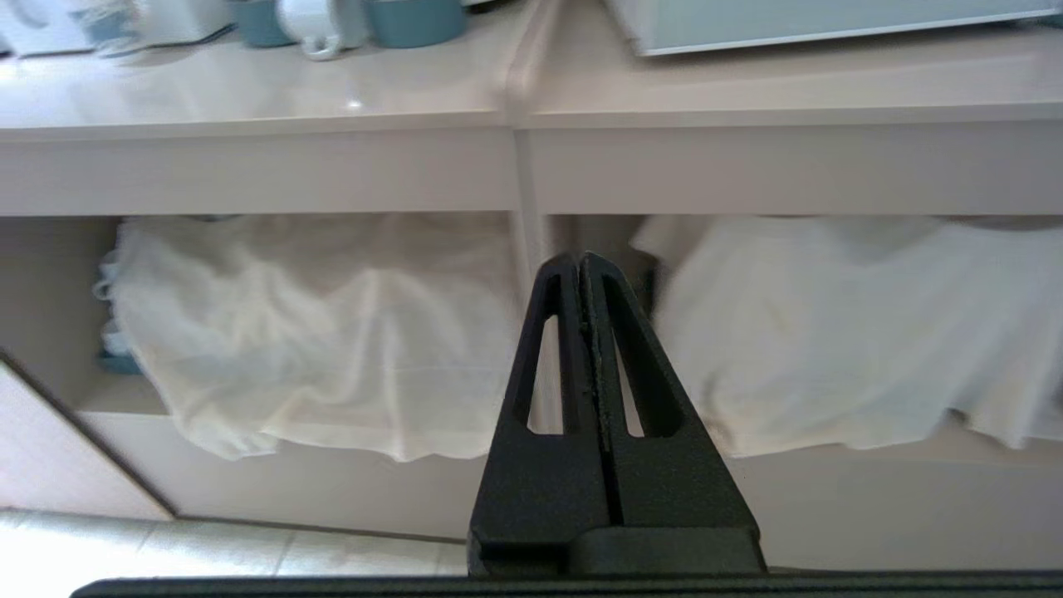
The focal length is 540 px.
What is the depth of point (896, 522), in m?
0.82
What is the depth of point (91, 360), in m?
0.93
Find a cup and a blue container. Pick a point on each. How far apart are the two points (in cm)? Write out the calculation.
Cup: at (116, 46), depth: about 65.2 cm
Blue container: at (411, 30), depth: about 60.0 cm
Offset across the image: about 36.9 cm
Depth offset = 65.2 - 60.0 = 5.2 cm
Distance = sqrt(offset across the image^2 + depth offset^2) = sqrt(36.9^2 + 5.2^2) = 37.3 cm
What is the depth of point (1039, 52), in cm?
45.8
